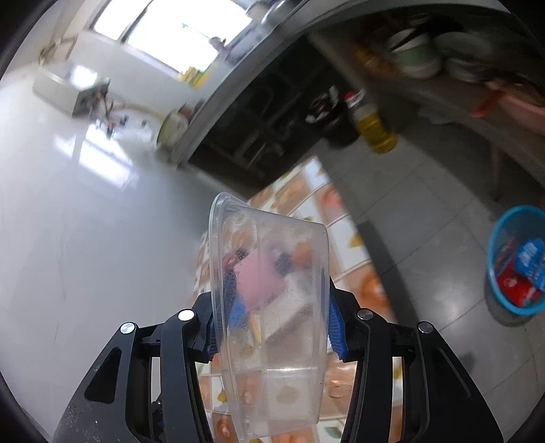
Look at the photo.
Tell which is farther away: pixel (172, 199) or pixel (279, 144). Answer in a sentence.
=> Pixel (279, 144) is deeper.
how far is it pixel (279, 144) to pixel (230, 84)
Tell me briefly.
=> Somewhere around 27.9 in.
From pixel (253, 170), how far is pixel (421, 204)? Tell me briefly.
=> Just about 52.9 in.
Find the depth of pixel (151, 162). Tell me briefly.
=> Roughly 38.4 in.
